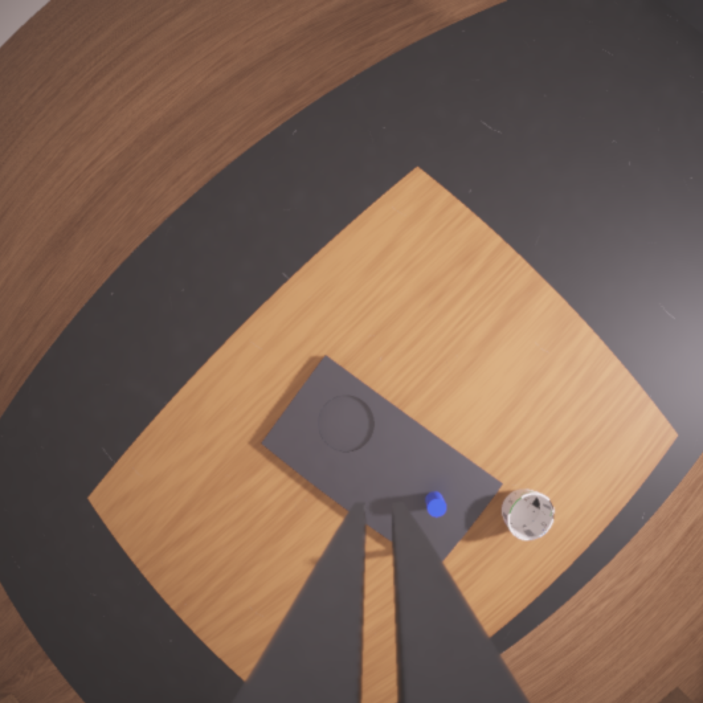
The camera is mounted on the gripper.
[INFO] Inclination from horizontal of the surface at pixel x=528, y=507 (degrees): 0 deg
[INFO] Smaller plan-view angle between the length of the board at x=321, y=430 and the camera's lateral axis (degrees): 37 deg
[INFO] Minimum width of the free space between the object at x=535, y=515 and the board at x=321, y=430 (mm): 13 millimeters
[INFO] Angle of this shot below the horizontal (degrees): 80 deg
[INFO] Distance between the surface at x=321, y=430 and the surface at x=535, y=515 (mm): 231 millimeters
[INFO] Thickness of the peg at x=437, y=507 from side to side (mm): 16 millimeters
